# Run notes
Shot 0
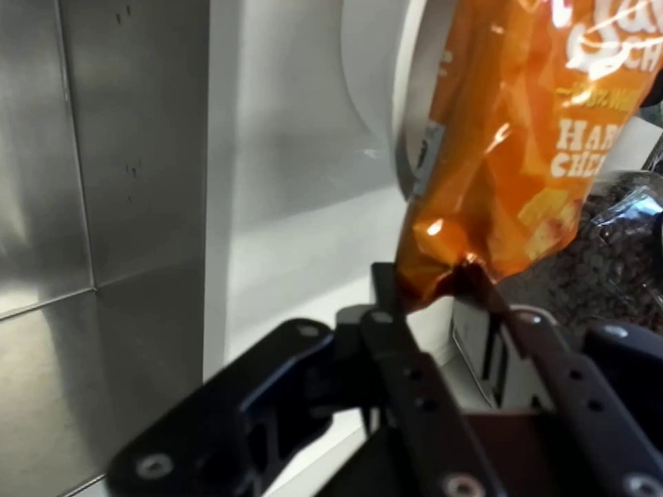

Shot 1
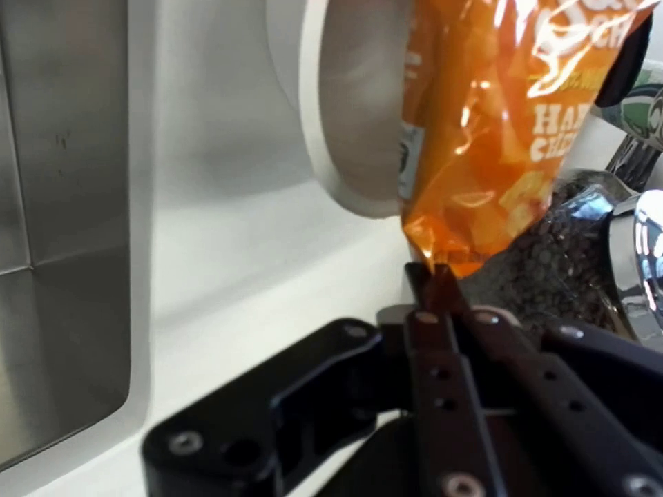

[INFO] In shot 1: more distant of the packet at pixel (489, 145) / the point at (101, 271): the point at (101, 271)
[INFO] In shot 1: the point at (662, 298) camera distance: 12.2 inches
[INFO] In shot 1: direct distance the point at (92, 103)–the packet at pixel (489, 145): 6.3 inches
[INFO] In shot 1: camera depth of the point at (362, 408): 4.8 inches
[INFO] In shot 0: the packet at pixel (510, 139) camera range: 5.3 inches
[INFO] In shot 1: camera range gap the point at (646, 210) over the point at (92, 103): 4.7 inches
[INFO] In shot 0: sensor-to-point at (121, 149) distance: 10.4 inches
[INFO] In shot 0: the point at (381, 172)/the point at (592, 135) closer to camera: the point at (592, 135)
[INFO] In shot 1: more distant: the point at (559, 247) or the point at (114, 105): the point at (559, 247)
